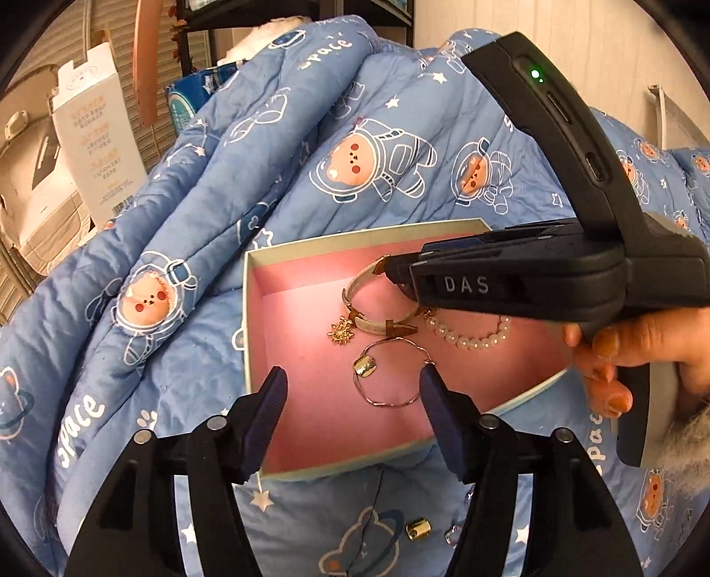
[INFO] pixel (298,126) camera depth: 19.4 centimetres
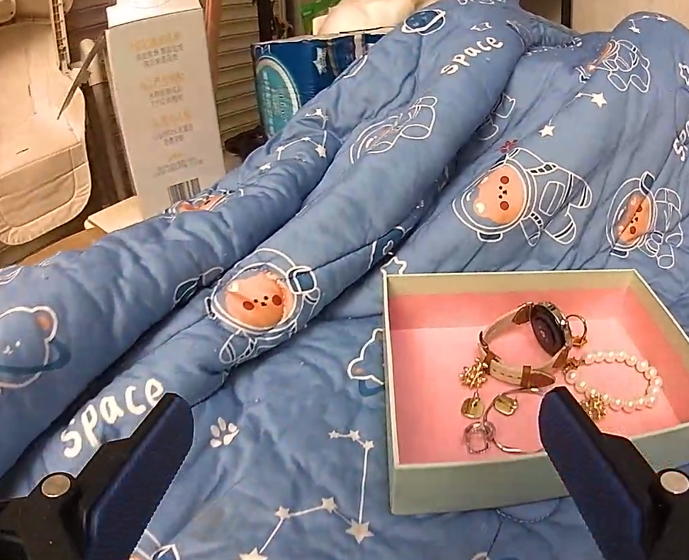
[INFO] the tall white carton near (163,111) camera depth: 44.0 centimetres
